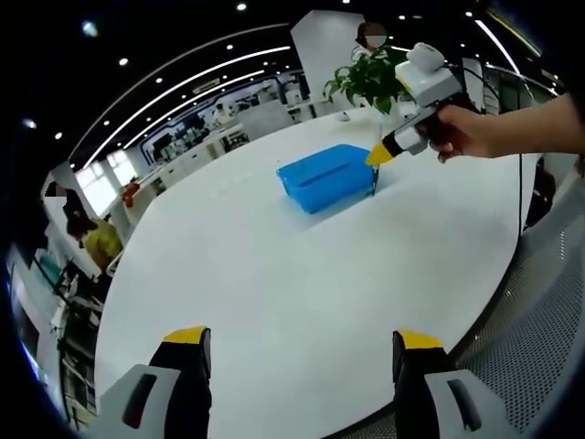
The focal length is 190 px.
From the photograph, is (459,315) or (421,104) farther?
(421,104)

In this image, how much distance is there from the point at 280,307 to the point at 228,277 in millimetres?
102

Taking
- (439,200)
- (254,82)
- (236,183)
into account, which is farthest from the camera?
(254,82)

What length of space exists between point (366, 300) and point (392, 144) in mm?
190

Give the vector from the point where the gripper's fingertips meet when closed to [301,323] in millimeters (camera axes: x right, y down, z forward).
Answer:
(-6, 30, 69)

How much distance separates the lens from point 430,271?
0.181m

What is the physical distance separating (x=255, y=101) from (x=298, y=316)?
5035 millimetres

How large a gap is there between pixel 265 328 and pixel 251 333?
1.7cm

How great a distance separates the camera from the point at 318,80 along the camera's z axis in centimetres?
244.0

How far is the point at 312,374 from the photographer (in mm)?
143

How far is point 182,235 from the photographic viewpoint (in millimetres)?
400

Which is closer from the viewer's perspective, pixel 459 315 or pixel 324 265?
pixel 459 315

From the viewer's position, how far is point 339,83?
0.536 m

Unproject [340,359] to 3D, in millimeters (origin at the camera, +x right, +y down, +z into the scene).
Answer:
(34, 111, 147)

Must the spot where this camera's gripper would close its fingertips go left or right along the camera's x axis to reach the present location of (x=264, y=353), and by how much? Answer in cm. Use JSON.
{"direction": "left", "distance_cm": 4.3}

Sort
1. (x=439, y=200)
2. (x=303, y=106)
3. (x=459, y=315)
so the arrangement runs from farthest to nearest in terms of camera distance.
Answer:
1. (x=303, y=106)
2. (x=439, y=200)
3. (x=459, y=315)

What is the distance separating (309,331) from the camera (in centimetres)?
17.6

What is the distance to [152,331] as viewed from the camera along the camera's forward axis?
215mm

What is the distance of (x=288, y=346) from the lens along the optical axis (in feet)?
0.556

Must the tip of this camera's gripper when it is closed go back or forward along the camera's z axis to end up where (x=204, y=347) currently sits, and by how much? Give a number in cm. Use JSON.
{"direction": "back", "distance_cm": 3.5}

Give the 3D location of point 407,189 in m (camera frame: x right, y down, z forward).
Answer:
(0.181, -0.083, 0.294)

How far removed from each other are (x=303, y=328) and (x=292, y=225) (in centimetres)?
16.9

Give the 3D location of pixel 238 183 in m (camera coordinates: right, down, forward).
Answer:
(-0.187, -0.155, 0.518)

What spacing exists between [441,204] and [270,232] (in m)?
0.284

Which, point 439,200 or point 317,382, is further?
point 439,200

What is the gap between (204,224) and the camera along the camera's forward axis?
401mm

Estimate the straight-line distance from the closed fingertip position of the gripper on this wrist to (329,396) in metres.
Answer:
0.081
